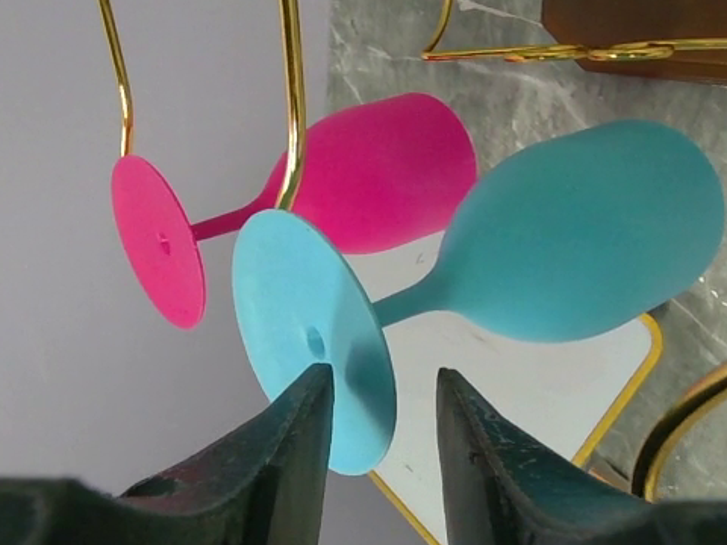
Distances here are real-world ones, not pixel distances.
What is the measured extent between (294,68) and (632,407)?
362 millimetres

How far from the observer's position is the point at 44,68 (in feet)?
1.45

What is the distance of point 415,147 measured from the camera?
0.30 metres

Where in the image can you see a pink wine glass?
(361,177)

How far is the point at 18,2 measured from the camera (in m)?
0.41

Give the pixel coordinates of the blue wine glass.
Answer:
[588, 230]

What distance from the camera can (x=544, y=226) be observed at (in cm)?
19.3

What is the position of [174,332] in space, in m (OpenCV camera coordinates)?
(-0.198, 0.064, 0.631)

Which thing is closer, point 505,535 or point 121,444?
point 505,535

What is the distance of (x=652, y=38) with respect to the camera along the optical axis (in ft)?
1.04

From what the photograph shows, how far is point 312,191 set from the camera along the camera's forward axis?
0.29m

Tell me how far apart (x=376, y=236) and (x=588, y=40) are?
176 mm

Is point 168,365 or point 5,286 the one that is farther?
point 168,365

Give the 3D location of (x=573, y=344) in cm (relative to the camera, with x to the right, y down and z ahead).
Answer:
(13.4, 4.6, 37.2)

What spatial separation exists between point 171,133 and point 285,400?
45.0cm

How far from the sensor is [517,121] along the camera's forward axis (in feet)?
1.37

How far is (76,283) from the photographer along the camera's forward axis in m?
0.54

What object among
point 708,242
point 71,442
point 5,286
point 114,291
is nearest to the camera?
point 708,242

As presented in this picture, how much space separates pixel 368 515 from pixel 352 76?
48.2 cm
